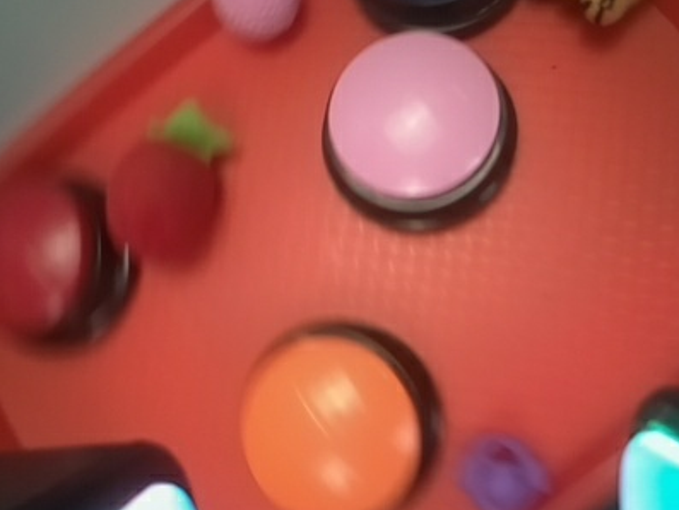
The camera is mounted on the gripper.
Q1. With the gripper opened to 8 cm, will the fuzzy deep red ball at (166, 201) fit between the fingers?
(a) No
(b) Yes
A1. (b) Yes

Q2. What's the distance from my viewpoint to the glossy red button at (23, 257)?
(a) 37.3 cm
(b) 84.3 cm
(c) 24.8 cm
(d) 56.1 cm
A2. (c) 24.8 cm

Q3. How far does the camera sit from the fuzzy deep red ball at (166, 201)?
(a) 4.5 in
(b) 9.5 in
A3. (b) 9.5 in

